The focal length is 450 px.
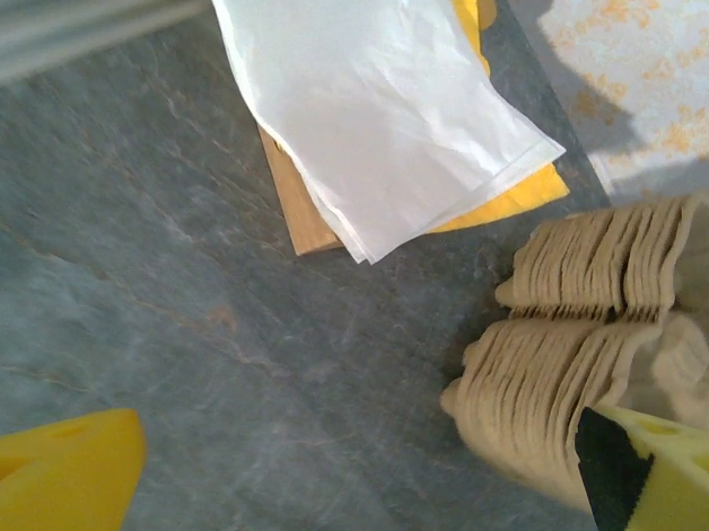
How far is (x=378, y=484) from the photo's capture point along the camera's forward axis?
0.315 metres

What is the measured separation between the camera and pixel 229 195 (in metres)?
0.286

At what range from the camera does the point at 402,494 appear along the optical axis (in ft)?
1.063

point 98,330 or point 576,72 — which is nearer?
point 98,330

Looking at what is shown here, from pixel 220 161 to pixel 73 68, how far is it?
0.094 metres

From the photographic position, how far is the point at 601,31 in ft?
1.398

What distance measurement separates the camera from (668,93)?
42.0cm

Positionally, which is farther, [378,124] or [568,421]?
[378,124]

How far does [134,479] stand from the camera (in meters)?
0.092

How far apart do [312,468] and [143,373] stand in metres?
0.124

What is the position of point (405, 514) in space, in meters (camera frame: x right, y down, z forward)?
(0.038, 0.182, 0.323)

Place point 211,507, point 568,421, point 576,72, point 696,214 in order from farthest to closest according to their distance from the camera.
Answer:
point 576,72 > point 696,214 > point 211,507 > point 568,421

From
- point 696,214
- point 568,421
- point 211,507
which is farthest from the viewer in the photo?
point 696,214

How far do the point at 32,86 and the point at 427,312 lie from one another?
29.5 cm

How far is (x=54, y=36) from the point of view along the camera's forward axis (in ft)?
0.835

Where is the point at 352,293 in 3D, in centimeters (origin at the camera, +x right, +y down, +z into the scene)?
(-0.1, 2.0, 32.4)

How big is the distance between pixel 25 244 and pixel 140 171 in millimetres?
71

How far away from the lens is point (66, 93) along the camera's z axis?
246 mm

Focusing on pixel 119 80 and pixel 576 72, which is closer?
pixel 119 80

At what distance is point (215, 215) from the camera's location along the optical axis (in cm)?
28.0

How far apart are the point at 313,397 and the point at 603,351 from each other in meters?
0.178

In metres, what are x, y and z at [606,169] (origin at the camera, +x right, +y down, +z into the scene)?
(0.285, -0.108, 0.499)

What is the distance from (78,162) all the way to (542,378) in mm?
292
